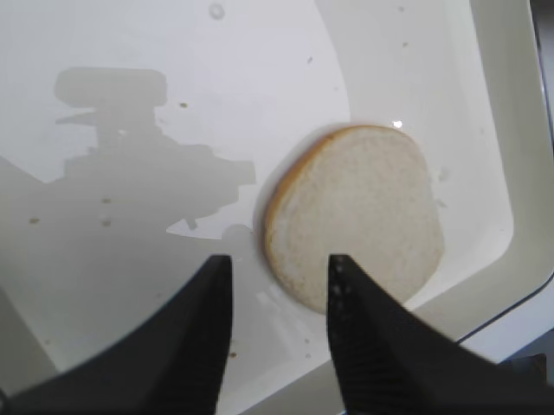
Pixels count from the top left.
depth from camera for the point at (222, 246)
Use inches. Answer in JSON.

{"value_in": 7.3}

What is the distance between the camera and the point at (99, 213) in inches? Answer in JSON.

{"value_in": 6.6}

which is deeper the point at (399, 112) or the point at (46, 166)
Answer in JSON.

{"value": "point at (399, 112)"}

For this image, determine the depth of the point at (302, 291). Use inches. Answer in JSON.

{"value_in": 8.1}

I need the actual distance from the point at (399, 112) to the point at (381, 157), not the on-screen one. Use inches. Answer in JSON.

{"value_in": 0.9}

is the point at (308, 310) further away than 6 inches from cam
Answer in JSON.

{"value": true}

